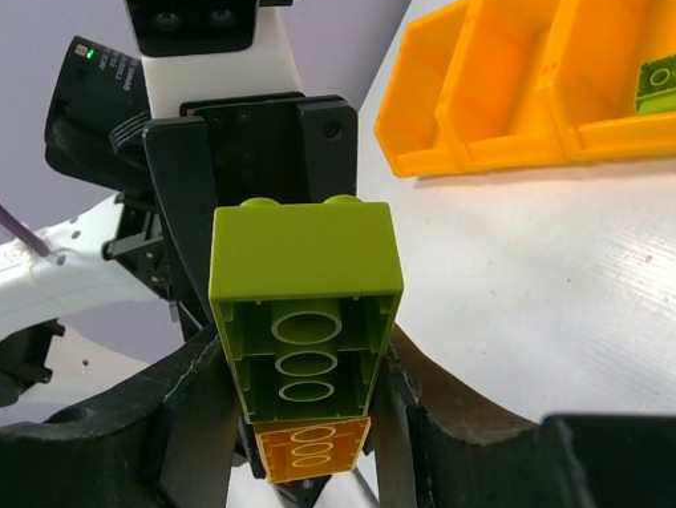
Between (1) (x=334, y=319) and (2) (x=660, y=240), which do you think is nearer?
(1) (x=334, y=319)

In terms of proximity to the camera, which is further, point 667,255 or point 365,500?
point 365,500

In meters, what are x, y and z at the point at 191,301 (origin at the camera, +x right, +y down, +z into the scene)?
(-0.056, 0.018, 0.199)

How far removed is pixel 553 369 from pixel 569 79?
0.225 m

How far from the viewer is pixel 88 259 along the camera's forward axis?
333 millimetres

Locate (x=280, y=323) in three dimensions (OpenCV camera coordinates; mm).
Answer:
(-11, 14, 103)

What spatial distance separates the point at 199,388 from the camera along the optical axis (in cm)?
9.3

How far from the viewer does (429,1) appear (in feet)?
2.487

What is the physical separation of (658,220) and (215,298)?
0.387 metres

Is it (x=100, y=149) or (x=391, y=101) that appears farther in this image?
(x=391, y=101)

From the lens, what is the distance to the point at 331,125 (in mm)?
188

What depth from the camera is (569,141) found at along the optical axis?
16.33 inches

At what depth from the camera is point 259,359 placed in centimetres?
12.5

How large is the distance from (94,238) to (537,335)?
1.139 ft

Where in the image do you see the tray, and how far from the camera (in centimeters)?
(490,71), 52.2 centimeters

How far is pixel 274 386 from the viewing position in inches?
5.14

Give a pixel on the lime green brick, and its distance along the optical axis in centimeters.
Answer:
(306, 290), 8.7 centimeters

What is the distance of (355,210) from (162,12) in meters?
0.110

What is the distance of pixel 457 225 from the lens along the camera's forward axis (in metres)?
0.559
